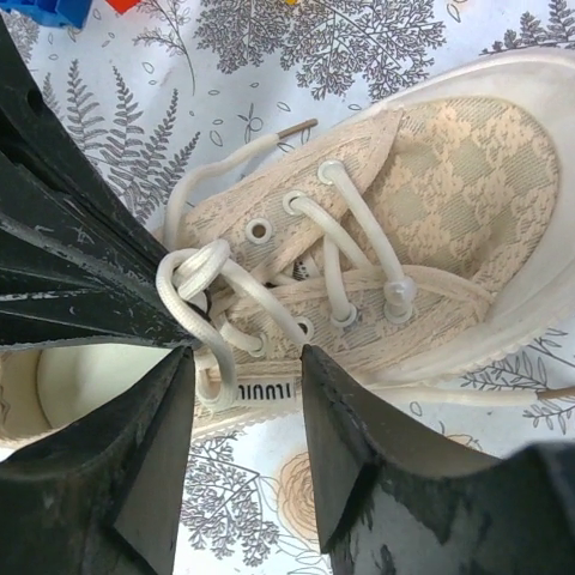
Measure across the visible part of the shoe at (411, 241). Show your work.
True size: about 10.9 cm
Opposite edges: (382, 101), (444, 400)
Apparent size = sqrt((444 - 382)^2 + (400 - 101)^2) = 305 px
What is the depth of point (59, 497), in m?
0.048
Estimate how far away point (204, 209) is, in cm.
18.0
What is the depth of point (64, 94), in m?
0.290
